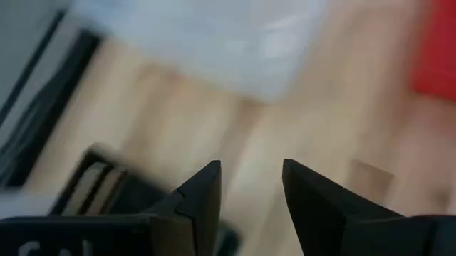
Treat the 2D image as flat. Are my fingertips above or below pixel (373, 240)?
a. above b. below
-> a
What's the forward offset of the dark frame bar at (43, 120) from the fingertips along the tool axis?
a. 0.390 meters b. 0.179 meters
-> b
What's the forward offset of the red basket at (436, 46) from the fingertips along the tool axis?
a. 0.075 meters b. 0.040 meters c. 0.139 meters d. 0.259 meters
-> c
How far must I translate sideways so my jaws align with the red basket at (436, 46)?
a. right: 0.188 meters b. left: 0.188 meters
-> a
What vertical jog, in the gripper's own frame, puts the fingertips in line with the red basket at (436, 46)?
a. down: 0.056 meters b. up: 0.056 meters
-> b
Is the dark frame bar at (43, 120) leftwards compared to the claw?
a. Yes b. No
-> a
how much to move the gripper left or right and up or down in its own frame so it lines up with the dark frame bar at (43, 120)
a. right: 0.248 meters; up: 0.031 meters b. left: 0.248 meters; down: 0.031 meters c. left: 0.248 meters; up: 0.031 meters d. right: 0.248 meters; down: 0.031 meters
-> b
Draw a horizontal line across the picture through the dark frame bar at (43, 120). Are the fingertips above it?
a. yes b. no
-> b
